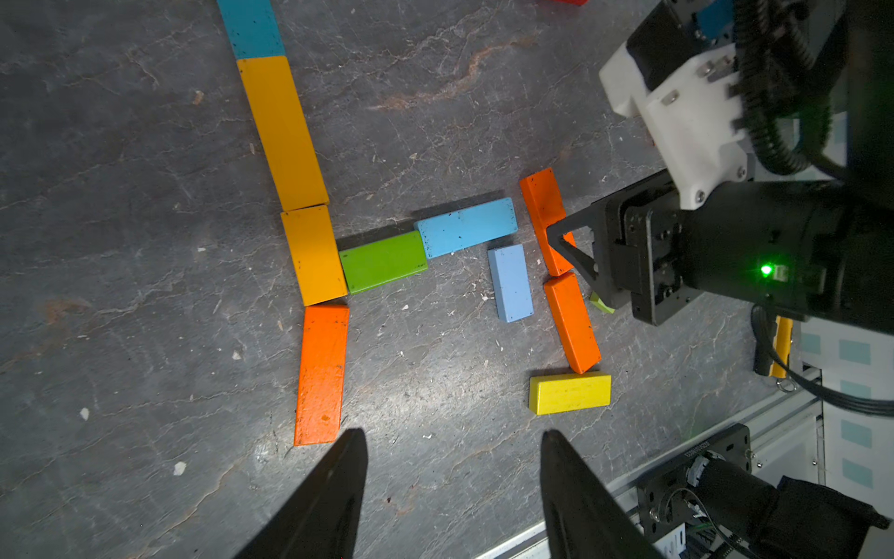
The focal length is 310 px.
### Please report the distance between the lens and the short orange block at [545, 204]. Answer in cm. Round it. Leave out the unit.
28

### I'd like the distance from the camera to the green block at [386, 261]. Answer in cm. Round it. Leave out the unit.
23

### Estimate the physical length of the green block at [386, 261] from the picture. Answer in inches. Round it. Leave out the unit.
2

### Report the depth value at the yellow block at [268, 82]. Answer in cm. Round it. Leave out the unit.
20

